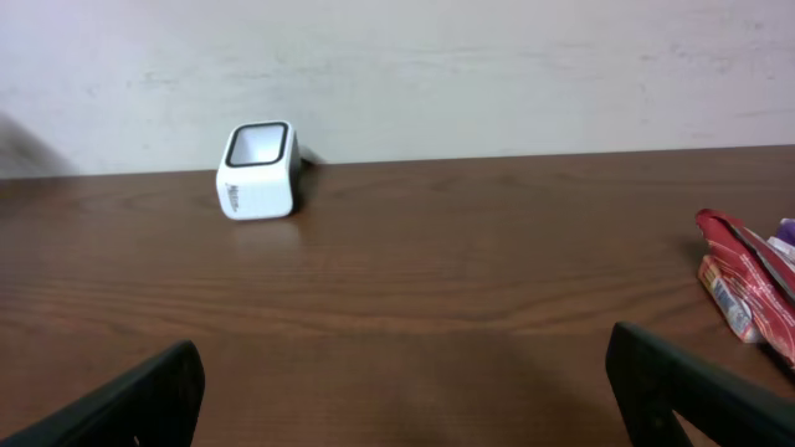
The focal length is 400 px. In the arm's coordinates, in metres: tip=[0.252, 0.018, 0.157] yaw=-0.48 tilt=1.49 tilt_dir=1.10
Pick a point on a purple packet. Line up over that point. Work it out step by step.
Purple packet: pixel (785, 234)
Where the gripper would land: below the image
Error right in the image: about 0.310 m
Error up in the image: about 0.216 m
Image right, in the arm's axes = (cos(yaw), sin(yaw)) = (cos(-0.48), sin(-0.48)) = (0.887, -0.462)
Image up, in the arm's axes = (-sin(yaw), cos(yaw)) = (0.462, 0.887)
Move = error right * image right + error up * image up = 0.310 * (0.887, -0.462) + 0.216 * (0.462, 0.887) = (0.375, 0.048) m
New position = tip + move = (0.252, 0.018) + (0.375, 0.048) = (0.627, 0.066) m
Length of the move = sqrt(0.375^2 + 0.048^2) = 0.378 m
Lined up before moving (within 0.02 m)? 0.378 >= 0.02, so no
